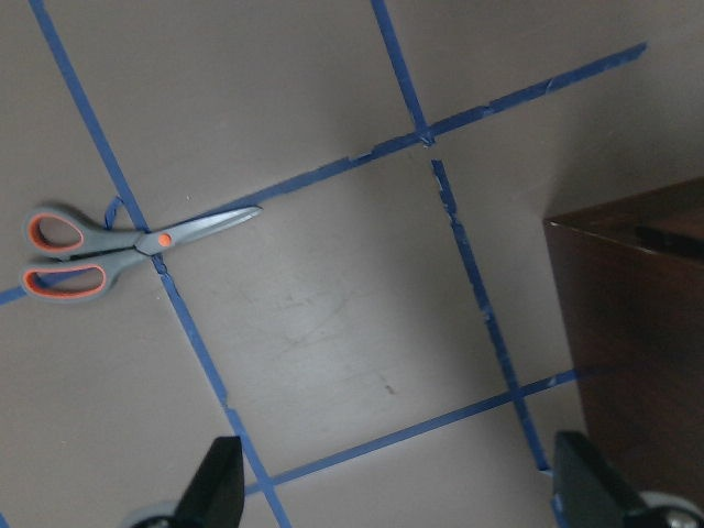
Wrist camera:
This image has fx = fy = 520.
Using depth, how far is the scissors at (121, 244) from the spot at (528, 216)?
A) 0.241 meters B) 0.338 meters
B)
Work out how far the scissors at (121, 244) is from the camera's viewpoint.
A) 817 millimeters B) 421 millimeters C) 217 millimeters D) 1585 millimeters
B)
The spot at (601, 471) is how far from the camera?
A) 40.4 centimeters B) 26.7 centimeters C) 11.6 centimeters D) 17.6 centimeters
C)
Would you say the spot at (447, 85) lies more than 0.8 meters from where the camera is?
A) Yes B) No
B)
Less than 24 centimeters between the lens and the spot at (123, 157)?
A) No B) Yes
A)
